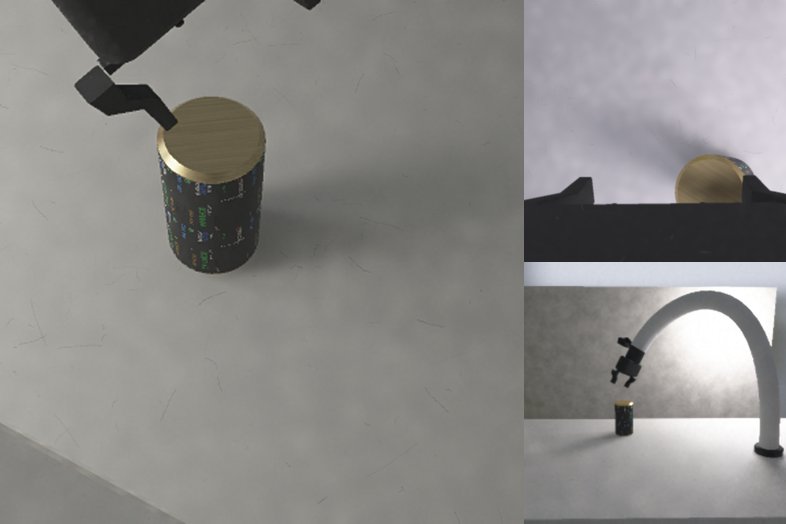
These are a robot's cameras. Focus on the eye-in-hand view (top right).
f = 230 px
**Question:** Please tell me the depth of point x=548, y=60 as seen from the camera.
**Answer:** 48.2 centimetres

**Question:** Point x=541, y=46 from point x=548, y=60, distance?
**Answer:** 3.9 centimetres

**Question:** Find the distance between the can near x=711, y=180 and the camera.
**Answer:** 19.4 centimetres

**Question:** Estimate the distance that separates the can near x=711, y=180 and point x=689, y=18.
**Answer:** 27.2 centimetres

